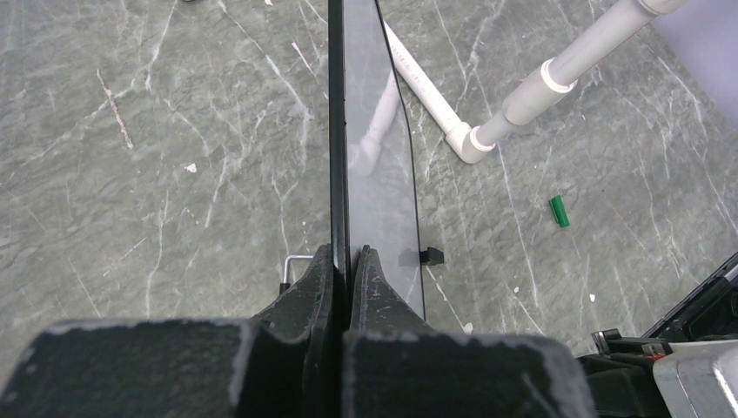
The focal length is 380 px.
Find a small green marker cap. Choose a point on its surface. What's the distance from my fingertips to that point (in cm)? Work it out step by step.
Where the fingertips would meet: pixel (352, 255), depth ≈ 14.9 cm
Small green marker cap: pixel (557, 204), depth ≈ 48.8 cm
Ahead = object depth − fingertip depth = 48.8 − 14.9 = 33.9 cm
Right of the fingertips ≈ 25.3 cm
Down from the fingertips ≈ -2.7 cm
Distance = √(ahead² + right² + down²) = √(33.9² + 25.3² + (-2.7)²) = 42.4 cm
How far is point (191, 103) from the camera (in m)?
0.431
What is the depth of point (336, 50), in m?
0.147
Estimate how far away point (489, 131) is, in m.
0.412
